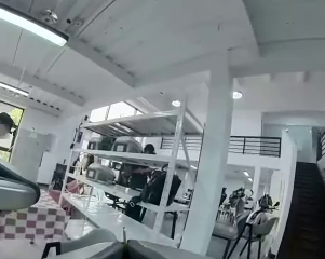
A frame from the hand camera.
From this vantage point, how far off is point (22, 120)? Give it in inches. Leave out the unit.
156.7

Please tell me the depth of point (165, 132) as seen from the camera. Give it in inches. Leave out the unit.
84.8

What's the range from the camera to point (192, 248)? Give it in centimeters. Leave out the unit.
136.1

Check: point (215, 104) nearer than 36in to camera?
no

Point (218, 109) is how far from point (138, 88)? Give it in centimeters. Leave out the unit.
149.5

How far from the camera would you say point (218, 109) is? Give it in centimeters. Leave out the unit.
178.3

